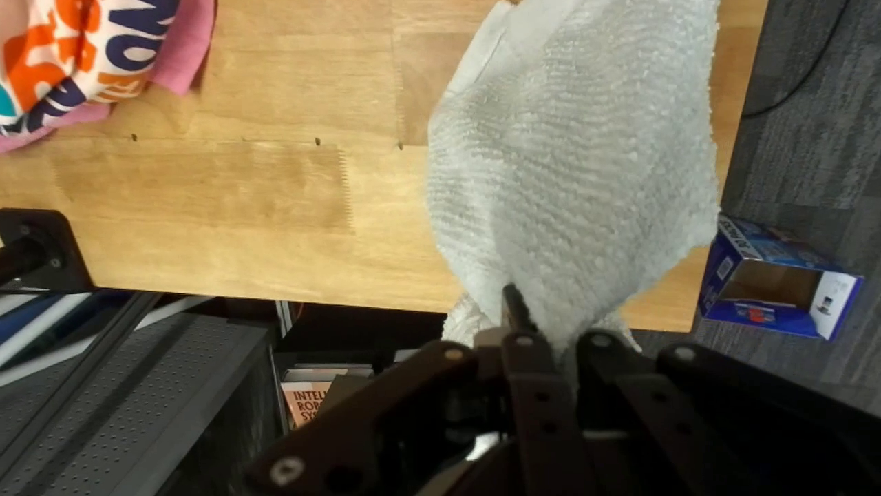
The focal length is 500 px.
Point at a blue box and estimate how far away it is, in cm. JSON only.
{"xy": [775, 288], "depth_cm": 160.3}
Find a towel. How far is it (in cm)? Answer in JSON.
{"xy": [573, 184], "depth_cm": 14.8}
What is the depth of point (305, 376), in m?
0.995
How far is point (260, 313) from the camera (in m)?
1.538
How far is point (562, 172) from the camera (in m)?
0.151
